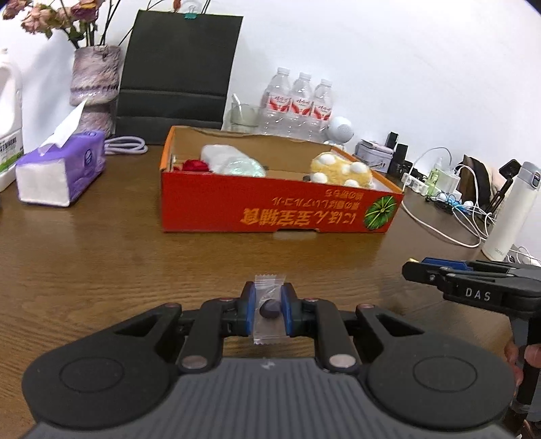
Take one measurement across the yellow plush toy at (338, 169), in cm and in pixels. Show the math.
Actual size ~ 9.4 cm
Endpoints: (310, 166), (371, 173)
Apparent size = sqrt((371 - 310)**2 + (173 - 166)**2) = 61 px
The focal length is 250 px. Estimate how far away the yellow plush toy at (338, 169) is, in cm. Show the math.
Distance from the camera = focal length * actual size / apparent size = 250 * 9.4 / 61 = 38.5 cm
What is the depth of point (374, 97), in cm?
66.9
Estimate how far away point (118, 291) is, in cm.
17.4
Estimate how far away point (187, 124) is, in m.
0.51
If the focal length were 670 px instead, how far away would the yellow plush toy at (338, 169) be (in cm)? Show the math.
Distance from the camera = focal length * actual size / apparent size = 670 * 9.4 / 61 = 103.2 cm
